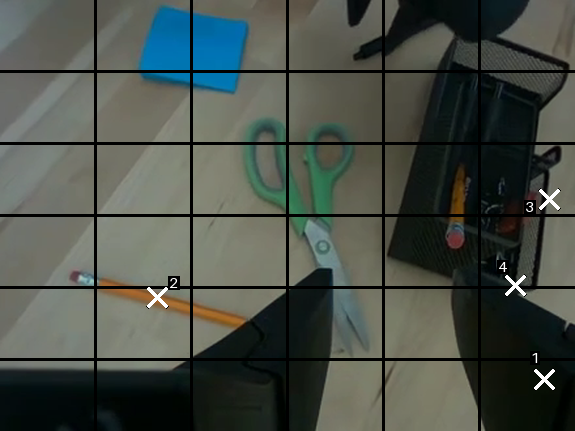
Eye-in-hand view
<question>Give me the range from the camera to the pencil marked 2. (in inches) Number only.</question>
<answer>11.9</answer>
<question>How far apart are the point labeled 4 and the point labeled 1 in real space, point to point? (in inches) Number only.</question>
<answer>10.4</answer>
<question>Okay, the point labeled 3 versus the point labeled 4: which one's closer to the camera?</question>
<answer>point labeled 4</answer>
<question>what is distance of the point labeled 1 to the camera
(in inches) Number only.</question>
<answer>2.3</answer>
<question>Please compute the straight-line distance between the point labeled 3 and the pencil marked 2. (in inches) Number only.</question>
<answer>13.1</answer>
